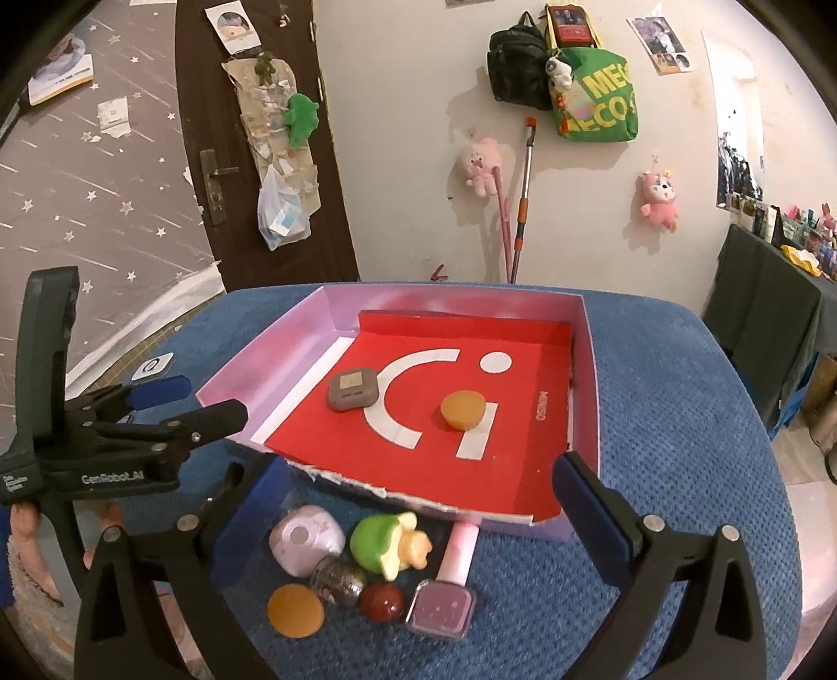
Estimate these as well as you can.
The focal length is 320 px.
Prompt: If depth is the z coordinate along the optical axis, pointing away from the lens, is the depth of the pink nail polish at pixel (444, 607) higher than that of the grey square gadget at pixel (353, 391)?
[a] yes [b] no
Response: b

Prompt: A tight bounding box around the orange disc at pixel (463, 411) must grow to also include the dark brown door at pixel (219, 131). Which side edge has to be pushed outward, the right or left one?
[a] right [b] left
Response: b

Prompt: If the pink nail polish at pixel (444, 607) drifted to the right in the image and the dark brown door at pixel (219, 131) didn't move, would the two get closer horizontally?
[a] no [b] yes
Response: a

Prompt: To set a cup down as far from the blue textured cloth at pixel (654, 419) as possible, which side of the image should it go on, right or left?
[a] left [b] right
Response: a

